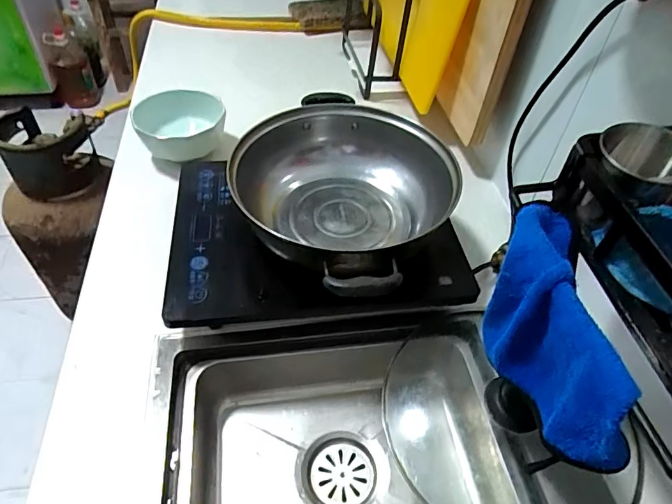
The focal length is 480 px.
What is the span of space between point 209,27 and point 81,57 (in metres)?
1.42

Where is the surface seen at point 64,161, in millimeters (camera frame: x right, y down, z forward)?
(-654, -217, 1147)

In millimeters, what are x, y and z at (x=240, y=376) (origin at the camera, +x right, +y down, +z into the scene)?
(-119, 154, 590)

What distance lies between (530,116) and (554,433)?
1.523ft

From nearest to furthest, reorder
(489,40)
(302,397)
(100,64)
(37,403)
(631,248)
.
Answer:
(631,248) → (302,397) → (489,40) → (37,403) → (100,64)

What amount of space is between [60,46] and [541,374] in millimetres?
2388

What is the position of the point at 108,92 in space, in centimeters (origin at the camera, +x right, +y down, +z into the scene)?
(-116.5, -81.6, 244.6)

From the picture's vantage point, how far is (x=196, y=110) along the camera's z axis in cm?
77.1

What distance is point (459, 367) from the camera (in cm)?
59.4

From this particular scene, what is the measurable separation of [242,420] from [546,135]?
1.817 ft

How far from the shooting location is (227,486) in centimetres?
54.6

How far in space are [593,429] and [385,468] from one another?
1.002ft

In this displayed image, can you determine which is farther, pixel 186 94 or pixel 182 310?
pixel 186 94

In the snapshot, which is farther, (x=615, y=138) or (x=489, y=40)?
(x=489, y=40)

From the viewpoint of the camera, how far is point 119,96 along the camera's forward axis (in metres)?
2.44

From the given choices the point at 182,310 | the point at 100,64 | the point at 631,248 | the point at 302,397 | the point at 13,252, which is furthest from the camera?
the point at 100,64

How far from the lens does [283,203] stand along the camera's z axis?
0.63 m

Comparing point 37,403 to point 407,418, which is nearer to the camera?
point 407,418

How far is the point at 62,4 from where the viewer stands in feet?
7.46

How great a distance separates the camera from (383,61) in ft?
3.20

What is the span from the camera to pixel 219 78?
4.167ft

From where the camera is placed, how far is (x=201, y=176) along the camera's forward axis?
26.22 inches

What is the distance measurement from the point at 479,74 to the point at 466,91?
41 millimetres
